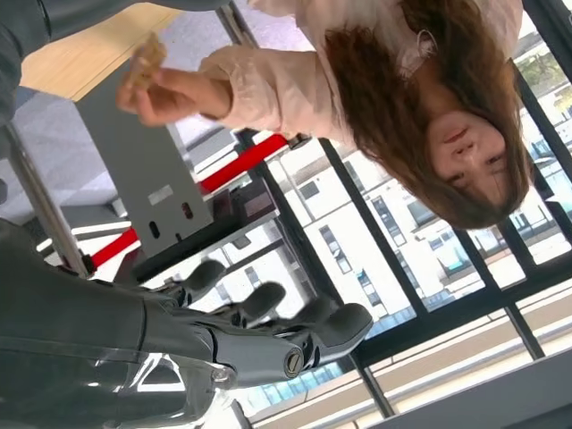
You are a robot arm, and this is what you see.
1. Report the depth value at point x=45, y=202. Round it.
Around 129 centimeters.
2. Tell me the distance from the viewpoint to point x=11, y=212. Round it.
It's about 254 centimeters away.
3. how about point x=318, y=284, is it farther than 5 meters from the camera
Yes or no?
No
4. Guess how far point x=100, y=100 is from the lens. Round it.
It's roughly 107 centimeters from the lens.
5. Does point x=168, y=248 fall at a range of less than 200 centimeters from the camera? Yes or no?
Yes
